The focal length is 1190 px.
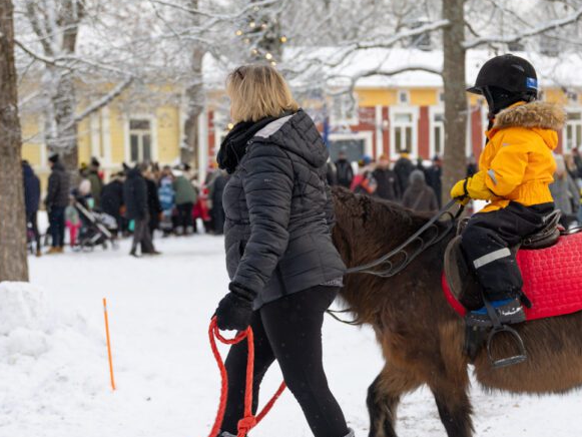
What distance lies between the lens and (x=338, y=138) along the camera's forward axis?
52471mm

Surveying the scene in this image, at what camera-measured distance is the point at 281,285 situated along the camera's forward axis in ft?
16.5

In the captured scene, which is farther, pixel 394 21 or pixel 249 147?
pixel 394 21

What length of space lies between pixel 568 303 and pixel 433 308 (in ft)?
2.09

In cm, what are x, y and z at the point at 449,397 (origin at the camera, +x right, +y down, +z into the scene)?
(76, 86, 570)

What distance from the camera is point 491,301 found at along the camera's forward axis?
548 cm

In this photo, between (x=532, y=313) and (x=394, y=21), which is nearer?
(x=532, y=313)

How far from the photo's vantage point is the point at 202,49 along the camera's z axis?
701 inches

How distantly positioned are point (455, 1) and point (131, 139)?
105 ft

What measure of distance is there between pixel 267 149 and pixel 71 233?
18.9 metres

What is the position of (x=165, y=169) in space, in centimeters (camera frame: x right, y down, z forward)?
(-280, -109, 2693)

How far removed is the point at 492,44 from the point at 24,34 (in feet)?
31.9

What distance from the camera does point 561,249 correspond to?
18.3 feet

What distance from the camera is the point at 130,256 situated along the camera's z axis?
21.7 metres

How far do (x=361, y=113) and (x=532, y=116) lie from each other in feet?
159

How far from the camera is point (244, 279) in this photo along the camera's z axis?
4.79 meters

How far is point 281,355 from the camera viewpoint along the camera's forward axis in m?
5.11

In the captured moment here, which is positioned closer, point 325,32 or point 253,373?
point 253,373

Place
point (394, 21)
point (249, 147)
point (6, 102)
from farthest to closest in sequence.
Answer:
point (394, 21), point (6, 102), point (249, 147)

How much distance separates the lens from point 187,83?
2116cm

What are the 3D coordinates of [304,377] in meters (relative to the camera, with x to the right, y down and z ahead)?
(0.06, 0.68, 5.10)

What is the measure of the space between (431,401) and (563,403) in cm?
87

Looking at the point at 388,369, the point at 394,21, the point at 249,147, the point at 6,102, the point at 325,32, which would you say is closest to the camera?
the point at 249,147
